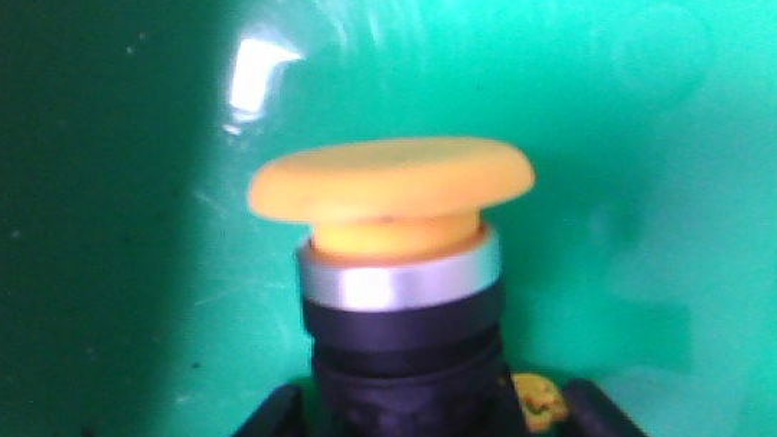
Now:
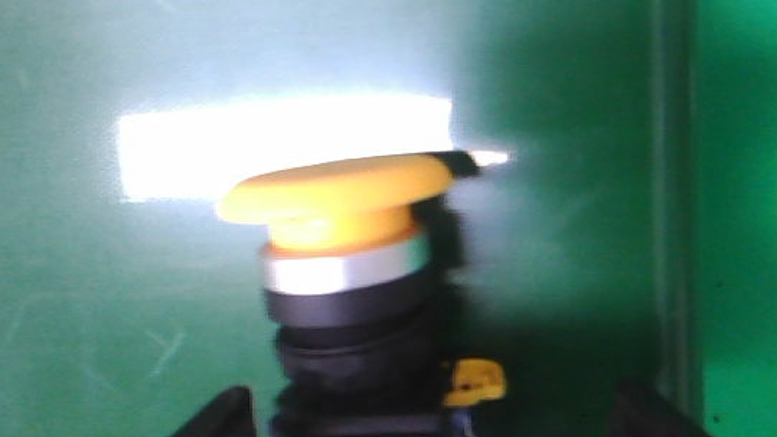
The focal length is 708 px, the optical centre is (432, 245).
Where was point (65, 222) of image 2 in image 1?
out of view
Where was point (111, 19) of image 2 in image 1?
out of view
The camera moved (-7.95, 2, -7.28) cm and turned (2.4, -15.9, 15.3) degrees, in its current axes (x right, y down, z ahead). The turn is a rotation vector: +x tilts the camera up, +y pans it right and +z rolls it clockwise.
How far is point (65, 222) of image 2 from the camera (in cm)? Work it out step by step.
Same point in image 1: out of view, so can't triangulate
Depth by eye ~ 15.4 cm
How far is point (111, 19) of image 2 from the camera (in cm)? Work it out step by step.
Same point in image 1: out of view, so can't triangulate
Depth by eye ~ 14.5 cm
